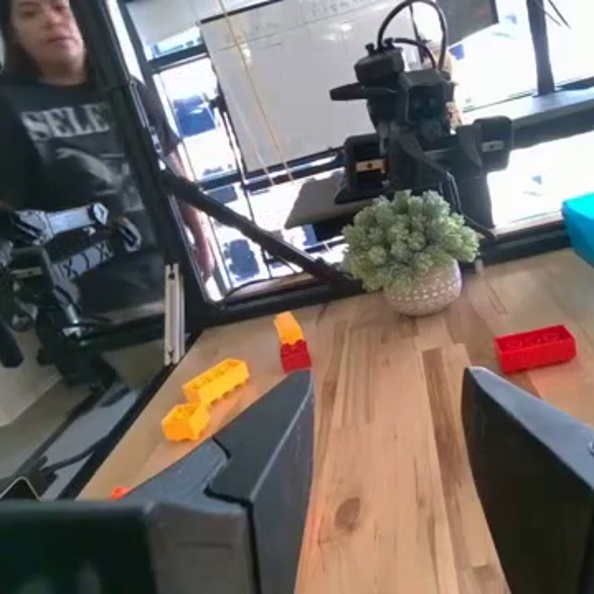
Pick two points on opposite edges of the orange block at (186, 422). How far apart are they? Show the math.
Real span ≈ 4.3 cm
Edges: (162, 422), (208, 422)
Span in the image = 208 − 162 = 46 px
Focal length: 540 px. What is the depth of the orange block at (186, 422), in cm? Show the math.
Distance = focal length × real span / span in the image = 540 × 4.3 / 46 = 50.5 cm
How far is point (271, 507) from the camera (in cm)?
6.8
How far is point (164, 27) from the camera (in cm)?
309.5
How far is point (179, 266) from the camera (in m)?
0.75
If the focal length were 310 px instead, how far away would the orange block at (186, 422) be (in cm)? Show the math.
Distance = focal length × real span / span in the image = 310 × 4.3 / 46 = 29.0 cm
